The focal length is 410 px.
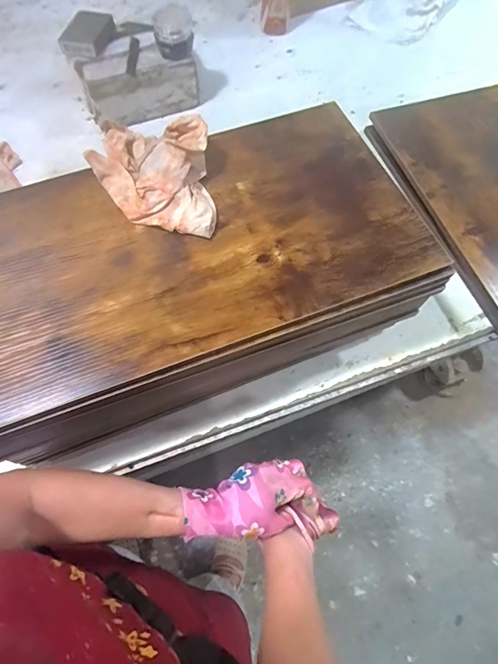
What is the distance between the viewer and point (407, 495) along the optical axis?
1.37 metres

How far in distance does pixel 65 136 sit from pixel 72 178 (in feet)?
1.29

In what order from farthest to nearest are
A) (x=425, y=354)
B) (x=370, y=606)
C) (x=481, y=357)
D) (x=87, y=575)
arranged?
(x=481, y=357), (x=370, y=606), (x=425, y=354), (x=87, y=575)

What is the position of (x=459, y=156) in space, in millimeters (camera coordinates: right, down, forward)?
(361, -302, 723)

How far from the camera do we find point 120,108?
0.73 metres

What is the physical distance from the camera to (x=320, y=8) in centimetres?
92.8

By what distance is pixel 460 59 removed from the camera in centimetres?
89.6

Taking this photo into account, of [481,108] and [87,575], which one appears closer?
[87,575]

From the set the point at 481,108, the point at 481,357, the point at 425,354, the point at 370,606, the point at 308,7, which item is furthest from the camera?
the point at 481,357

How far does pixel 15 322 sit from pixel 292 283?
28.6cm

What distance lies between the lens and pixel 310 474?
139.4cm

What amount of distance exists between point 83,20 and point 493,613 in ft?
5.93

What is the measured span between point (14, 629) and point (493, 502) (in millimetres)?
1505

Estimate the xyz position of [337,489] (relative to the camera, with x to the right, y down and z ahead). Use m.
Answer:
(0.291, 0.524, 1.382)

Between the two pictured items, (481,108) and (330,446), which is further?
(330,446)

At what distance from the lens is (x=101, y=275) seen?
421 millimetres

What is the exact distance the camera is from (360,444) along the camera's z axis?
4.718ft

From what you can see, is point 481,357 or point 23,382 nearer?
point 23,382

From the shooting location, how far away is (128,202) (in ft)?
1.47

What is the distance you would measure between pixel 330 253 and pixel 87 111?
630mm

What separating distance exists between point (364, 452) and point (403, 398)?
0.25m

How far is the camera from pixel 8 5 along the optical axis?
855 mm

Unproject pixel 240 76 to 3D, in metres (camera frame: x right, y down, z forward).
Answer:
(-0.020, -0.537, 0.854)
